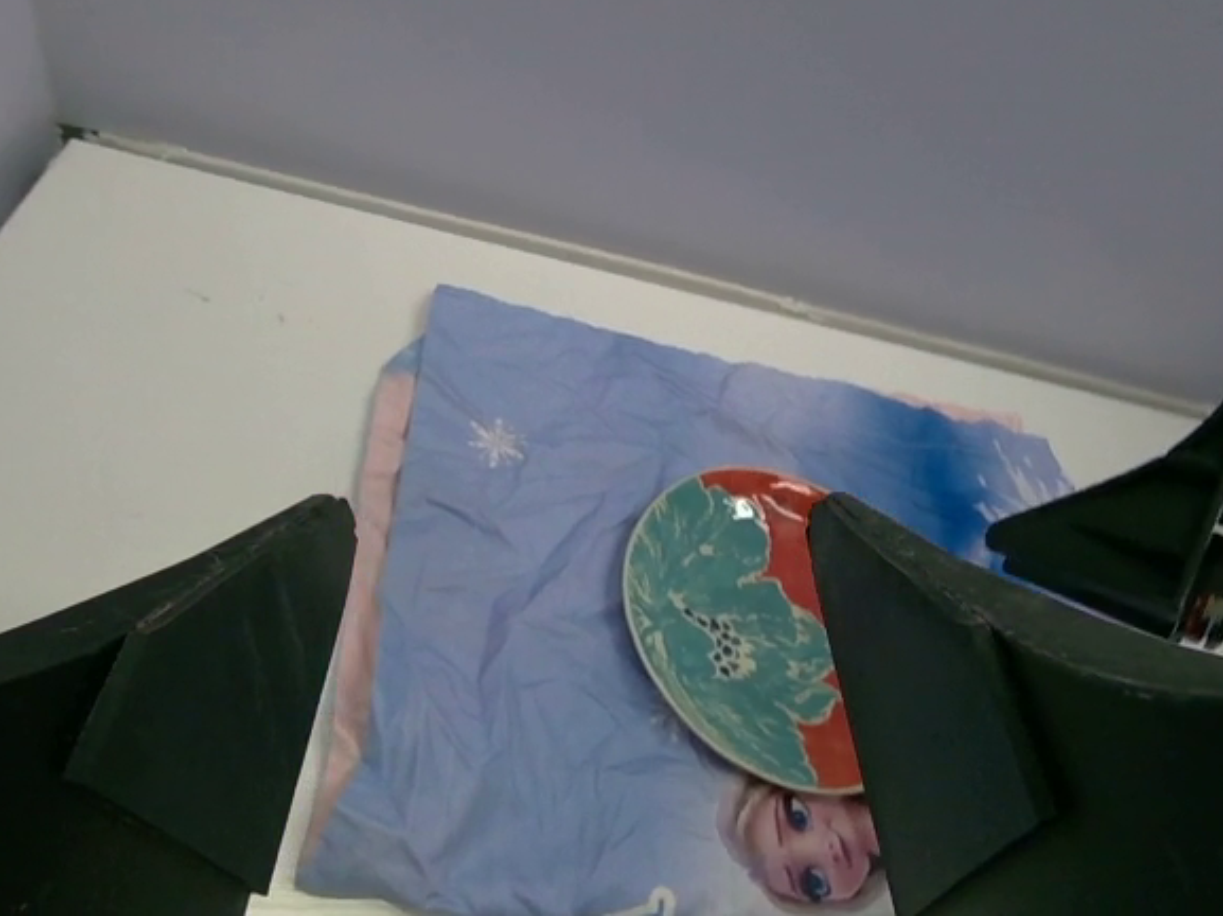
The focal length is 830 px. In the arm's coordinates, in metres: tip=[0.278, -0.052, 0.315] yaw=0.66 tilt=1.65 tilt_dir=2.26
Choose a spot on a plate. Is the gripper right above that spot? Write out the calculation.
Plate: at (719, 586)
Where the gripper would land: (395, 910)
Gap right in the image ≈ 0.166 m
Gap up in the image ≈ 0.191 m
Image right, in the arm's axes = (cos(yaw), sin(yaw)) = (cos(0.66), sin(0.66)) = (0.790, 0.613)
Image up, in the arm's axes = (-sin(yaw), cos(yaw)) = (-0.613, 0.790)
Move = gap right × image right + gap up × image up = 0.166 × (0.790, 0.613) + 0.191 × (-0.613, 0.790) = (0.014, 0.253) m
Target = tip + move = (0.278, -0.052) + (0.014, 0.253) = (0.292, 0.201) m
Length of the move = √(0.014² + 0.253²) = 0.253 m
Lined up (within 0.02 m)? 0.253 ≥ 0.02, so no
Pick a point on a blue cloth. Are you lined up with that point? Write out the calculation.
Blue cloth: at (530, 779)
Where the gripper would land: (395, 910)
Gap right in the image ≈ 0.055 m
Gap up in the image ≈ 0.063 m
Image right, in the arm's axes = (cos(yaw), sin(yaw)) = (cos(0.66), sin(0.66)) = (0.790, 0.613)
Image up, in the arm's axes = (-sin(yaw), cos(yaw)) = (-0.613, 0.790)
Move = gap right × image right + gap up × image up = 0.055 × (0.790, 0.613) + 0.063 × (-0.613, 0.790) = (0.005, 0.083) m
Target = tip + move = (0.278, -0.052) + (0.005, 0.083) = (0.283, 0.031) m
Length of the move = √(0.005² + 0.083²) = 0.083 m
Lined up (within 0.02 m)? 0.083 ≥ 0.02, so no
